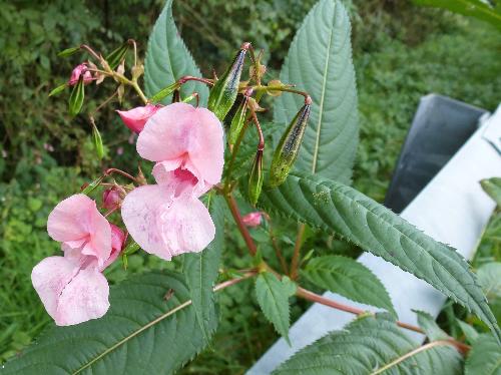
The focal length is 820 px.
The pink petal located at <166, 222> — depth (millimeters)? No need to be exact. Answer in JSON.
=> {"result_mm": 201}
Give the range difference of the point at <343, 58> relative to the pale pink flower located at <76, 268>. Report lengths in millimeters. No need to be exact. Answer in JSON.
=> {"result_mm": 98}
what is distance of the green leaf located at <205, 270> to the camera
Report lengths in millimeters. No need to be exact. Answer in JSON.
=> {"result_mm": 237}
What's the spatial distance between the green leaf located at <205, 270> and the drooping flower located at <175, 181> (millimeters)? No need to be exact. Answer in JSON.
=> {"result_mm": 39}
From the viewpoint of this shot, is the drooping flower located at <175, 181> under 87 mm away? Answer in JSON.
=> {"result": false}
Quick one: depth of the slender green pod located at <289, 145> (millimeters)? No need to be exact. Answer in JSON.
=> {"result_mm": 219}
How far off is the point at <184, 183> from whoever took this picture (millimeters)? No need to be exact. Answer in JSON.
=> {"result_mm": 207}
